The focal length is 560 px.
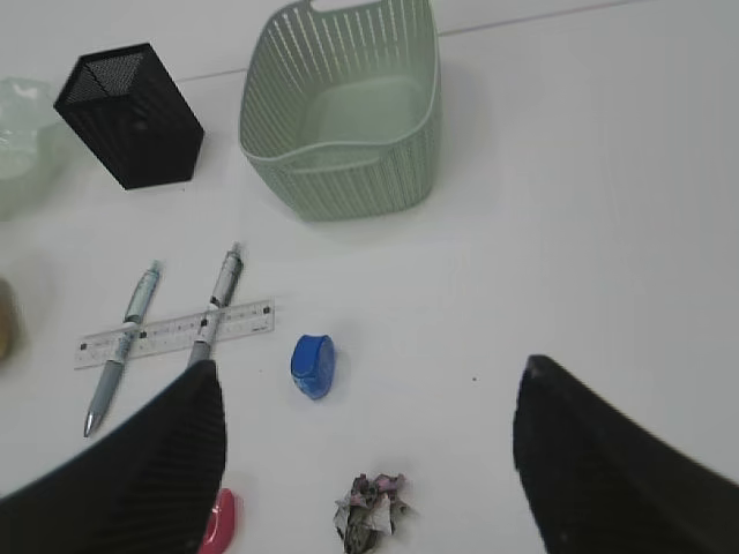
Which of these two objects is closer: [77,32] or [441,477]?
[441,477]

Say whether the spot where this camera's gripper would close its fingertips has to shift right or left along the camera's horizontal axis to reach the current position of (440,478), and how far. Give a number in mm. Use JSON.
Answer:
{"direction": "right", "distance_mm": 43}

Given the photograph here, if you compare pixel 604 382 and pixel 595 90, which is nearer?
pixel 604 382

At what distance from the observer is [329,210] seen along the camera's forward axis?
460 millimetres

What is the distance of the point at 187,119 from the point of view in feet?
1.81

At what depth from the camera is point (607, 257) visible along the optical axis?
40.0 centimetres

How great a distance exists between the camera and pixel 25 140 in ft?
2.04

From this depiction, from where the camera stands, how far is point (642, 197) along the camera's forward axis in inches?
16.57

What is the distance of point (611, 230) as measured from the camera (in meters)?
0.41

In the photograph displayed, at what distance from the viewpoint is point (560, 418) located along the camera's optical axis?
3.74 inches

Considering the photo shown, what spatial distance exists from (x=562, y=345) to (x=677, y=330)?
0.07 m

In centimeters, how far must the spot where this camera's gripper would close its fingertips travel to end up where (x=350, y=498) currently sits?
24.1

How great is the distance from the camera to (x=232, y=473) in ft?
1.23

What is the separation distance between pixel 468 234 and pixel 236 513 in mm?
252

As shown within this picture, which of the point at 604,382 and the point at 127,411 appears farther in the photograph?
the point at 127,411

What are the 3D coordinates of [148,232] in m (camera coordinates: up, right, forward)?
(0.021, -0.205, 0.522)

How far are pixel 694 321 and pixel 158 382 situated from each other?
372 mm

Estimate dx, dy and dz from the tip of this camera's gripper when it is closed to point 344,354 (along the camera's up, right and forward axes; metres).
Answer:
(-0.046, -0.018, 0.284)

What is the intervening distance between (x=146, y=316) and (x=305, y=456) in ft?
0.62

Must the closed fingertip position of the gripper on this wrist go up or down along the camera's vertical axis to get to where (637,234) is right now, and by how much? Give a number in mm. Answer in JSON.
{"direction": "up", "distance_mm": 40}

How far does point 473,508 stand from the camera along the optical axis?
33.0 centimetres

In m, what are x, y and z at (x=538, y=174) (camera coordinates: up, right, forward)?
(0.064, 0.134, 0.455)

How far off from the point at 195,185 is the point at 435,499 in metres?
0.36

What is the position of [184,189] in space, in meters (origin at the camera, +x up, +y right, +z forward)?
(0.063, -0.180, 0.545)

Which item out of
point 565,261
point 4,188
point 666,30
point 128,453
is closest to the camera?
point 128,453

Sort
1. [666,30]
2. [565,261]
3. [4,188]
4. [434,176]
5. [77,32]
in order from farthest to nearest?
[77,32] > [4,188] > [666,30] > [434,176] > [565,261]

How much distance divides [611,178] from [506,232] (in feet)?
0.30
